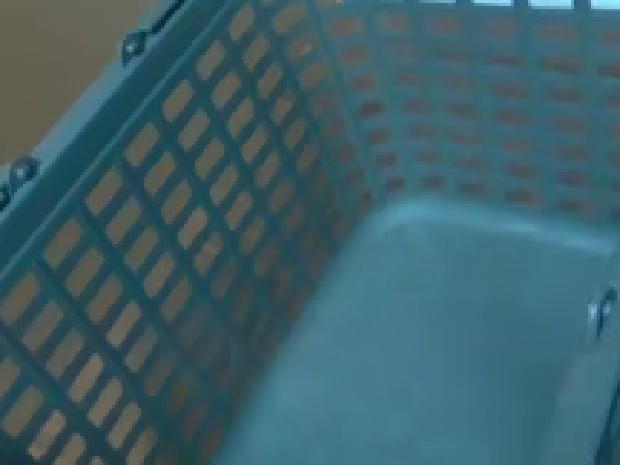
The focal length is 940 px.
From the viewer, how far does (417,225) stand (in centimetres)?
70.3

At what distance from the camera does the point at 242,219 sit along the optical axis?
1.939ft

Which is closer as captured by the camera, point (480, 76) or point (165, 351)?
point (165, 351)

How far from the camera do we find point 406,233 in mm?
700

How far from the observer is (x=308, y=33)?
60.6 cm

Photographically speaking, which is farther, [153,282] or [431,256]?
[431,256]

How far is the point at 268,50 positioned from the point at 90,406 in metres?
0.242

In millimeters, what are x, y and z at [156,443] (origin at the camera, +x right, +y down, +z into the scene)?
(-91, 122, 556)

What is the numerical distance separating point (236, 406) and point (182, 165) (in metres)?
0.177

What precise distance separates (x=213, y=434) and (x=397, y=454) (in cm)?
11.5

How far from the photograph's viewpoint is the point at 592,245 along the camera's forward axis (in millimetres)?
648

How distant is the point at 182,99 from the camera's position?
533mm

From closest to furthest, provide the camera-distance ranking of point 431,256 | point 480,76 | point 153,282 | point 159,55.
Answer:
point 159,55 → point 153,282 → point 480,76 → point 431,256

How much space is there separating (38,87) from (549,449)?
17.95 inches

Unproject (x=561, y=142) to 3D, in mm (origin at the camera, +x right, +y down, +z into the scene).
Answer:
(159, -59, 609)

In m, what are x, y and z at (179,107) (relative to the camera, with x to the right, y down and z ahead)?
(-0.076, -0.072, 0.532)

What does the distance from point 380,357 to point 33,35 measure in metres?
0.318

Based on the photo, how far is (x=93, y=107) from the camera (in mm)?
463

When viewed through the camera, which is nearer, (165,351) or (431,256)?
(165,351)

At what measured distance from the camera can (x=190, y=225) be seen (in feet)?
1.824

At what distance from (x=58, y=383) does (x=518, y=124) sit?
1.088 ft

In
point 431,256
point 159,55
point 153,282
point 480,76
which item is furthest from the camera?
point 431,256

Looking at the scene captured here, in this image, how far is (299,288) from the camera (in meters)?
0.660
